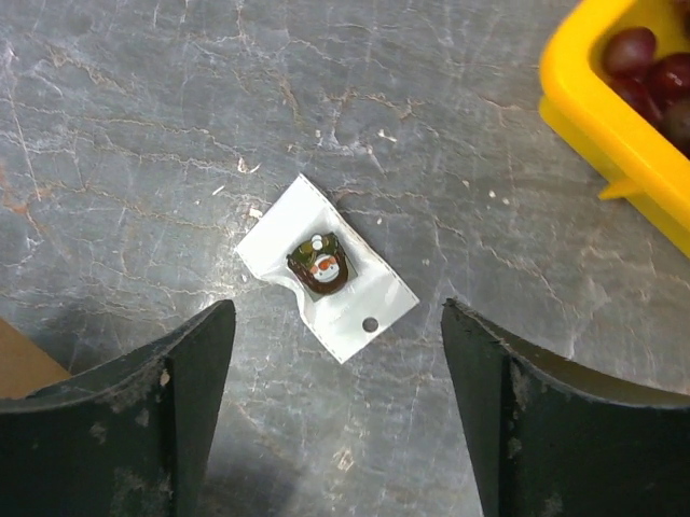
Are my finger tips less than 1 inch off from the small plastic bag at x=303, y=248? (Y/N)
N
How far off is the plain brown corrugated cardboard box at x=29, y=371 from the hand's fingertips (inches)? A rough figure will do. Leave out the unit.
6
